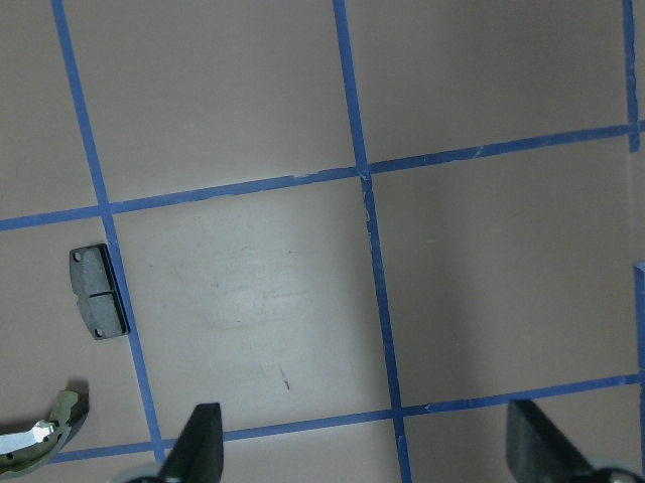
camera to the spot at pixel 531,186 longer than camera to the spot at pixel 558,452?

yes

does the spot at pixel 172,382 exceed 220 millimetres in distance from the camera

yes

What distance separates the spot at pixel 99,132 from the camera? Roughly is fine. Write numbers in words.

four hundred twenty millimetres

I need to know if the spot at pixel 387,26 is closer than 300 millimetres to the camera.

no

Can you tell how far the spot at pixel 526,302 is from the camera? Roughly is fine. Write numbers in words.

four hundred forty-two millimetres

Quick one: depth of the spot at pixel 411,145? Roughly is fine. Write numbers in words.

four hundred twenty millimetres

